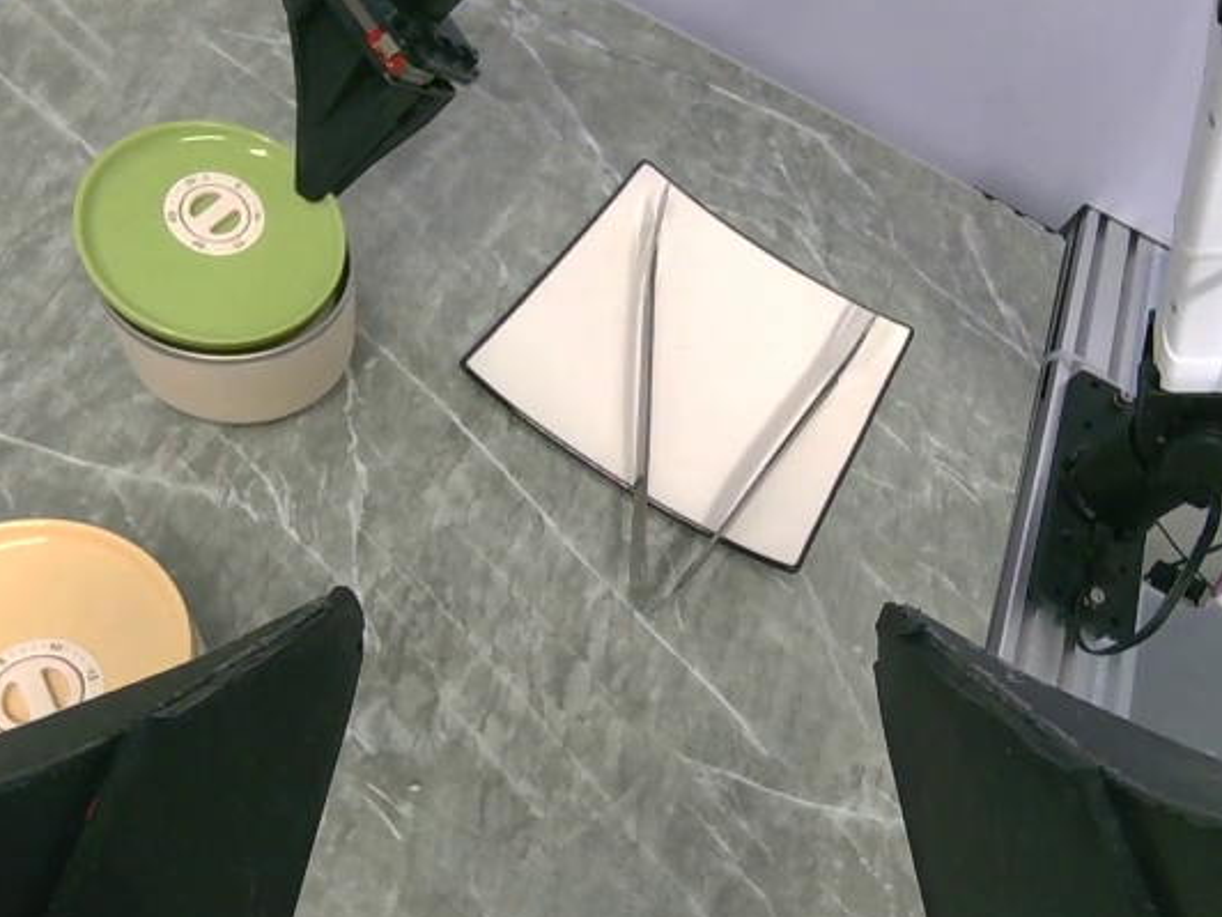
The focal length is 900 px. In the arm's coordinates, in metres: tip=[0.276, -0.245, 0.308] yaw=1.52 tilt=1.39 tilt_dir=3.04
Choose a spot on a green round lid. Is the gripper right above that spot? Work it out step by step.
Green round lid: at (198, 233)
Going straight down, the gripper lands at: (475, 863)
Gap right in the picture ≈ -0.162 m
Gap up in the picture ≈ 0.259 m
Picture right, in the arm's axes = (cos(yaw), sin(yaw)) = (cos(1.52), sin(1.52)) = (0.051, 0.999)
Picture up, in the arm's axes = (-sin(yaw), cos(yaw)) = (-0.999, 0.051)
Move = gap right × picture right + gap up × picture up = -0.162 × (0.051, 0.999) + 0.259 × (-0.999, 0.051) = (-0.267, -0.149) m
Goal = tip + move = (0.276, -0.245) + (-0.267, -0.149) = (0.009, -0.394) m
Distance to move = √((-0.267)² + (-0.149)²) = 0.306 m
Lined up (within 0.02 m)? 0.306 ≥ 0.02, so no
